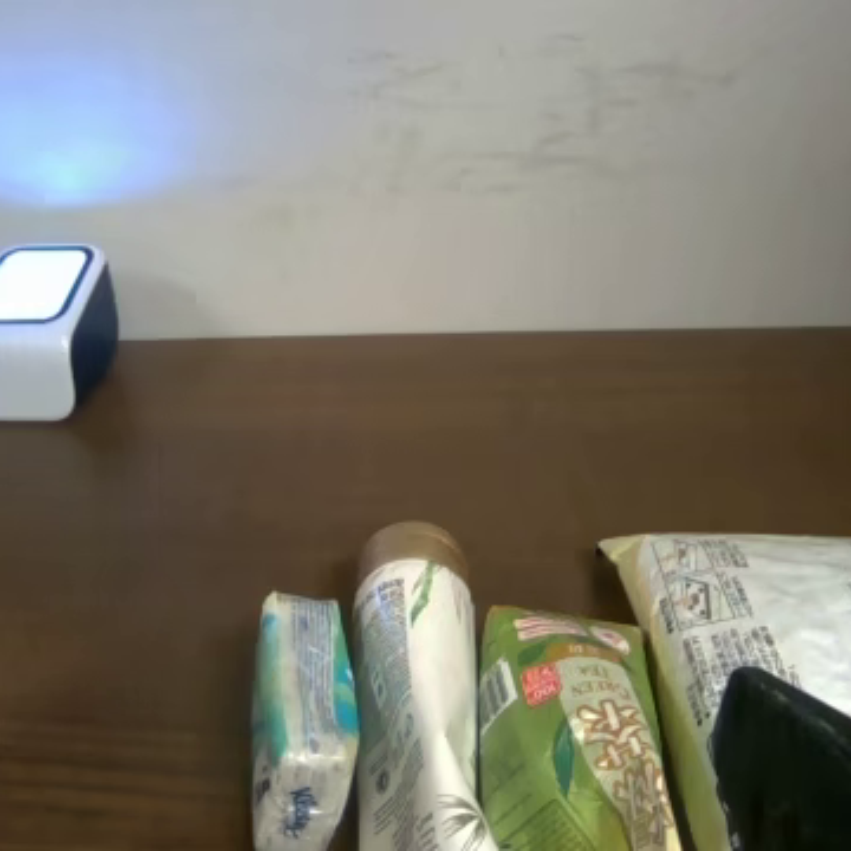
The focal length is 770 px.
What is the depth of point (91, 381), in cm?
55.0
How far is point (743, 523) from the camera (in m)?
0.399
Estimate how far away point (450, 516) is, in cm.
41.4
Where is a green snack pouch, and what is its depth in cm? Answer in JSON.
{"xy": [570, 759], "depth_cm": 23.2}
